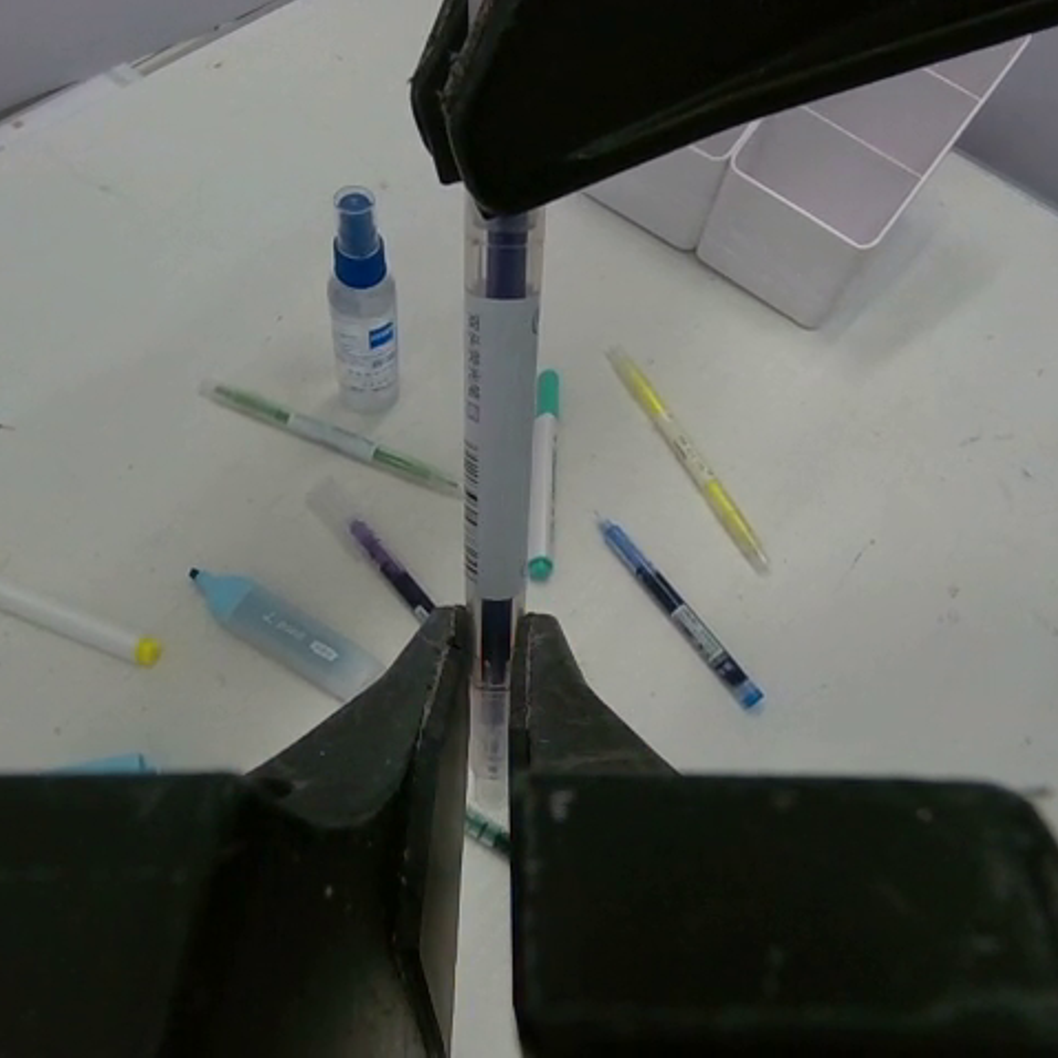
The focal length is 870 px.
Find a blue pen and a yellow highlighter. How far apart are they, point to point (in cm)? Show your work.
Blue pen: at (617, 540), depth ≈ 43.9 cm
Yellow highlighter: at (626, 367), depth ≈ 49.4 cm
Gap in the image plane ≈ 9.8 cm
Depth gap = 49.4 − 43.9 = 5.5 cm
Total distance = √(gap in the image plane² + depth gap²) = √(9.8² + 5.5²) = 11.2 cm
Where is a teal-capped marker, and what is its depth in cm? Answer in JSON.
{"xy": [548, 506], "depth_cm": 44.5}
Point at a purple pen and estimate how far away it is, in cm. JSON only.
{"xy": [365, 537], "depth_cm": 42.3}
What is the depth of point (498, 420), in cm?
12.9
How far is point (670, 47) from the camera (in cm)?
9.1
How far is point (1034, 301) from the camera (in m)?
0.567
